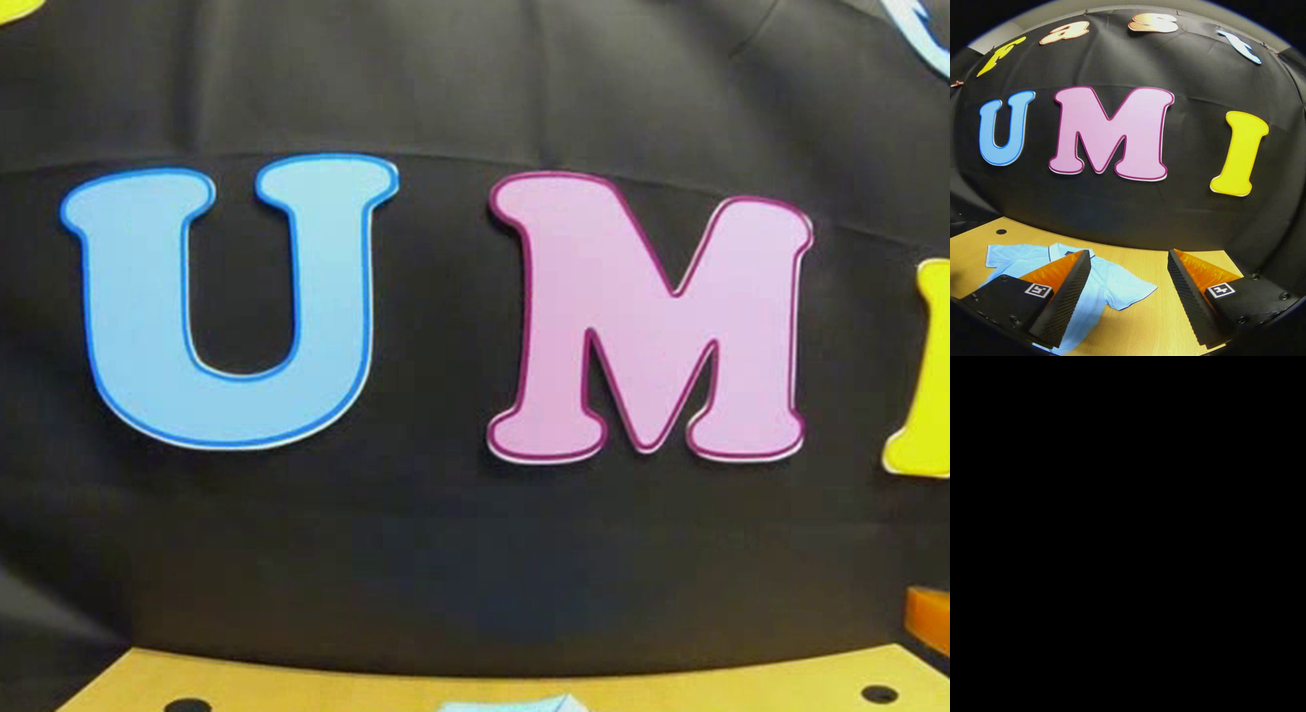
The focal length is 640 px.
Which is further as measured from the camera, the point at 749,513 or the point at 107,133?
the point at 749,513

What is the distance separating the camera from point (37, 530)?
1.793 feet

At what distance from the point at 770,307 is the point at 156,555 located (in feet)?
2.347

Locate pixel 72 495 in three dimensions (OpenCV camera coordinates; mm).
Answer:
(-422, 160, 551)

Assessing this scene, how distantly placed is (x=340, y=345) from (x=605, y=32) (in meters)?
0.493

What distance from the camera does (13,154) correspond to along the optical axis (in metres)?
0.522

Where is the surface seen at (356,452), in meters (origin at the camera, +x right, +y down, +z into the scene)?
(-0.113, 0.104, 0.585)

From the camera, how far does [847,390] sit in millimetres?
619

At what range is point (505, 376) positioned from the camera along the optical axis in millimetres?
590

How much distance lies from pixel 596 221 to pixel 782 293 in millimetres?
214

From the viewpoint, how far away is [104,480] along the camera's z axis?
0.556m

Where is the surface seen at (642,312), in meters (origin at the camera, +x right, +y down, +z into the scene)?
(0.162, -0.050, 0.589)

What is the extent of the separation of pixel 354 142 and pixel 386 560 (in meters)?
0.472

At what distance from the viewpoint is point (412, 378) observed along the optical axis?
58.3 centimetres

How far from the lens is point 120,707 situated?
1.551 feet

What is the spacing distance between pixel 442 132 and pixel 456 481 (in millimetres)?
383

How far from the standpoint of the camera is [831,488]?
633mm

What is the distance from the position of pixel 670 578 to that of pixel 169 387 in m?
0.571

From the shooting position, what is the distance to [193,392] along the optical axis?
55.6 cm
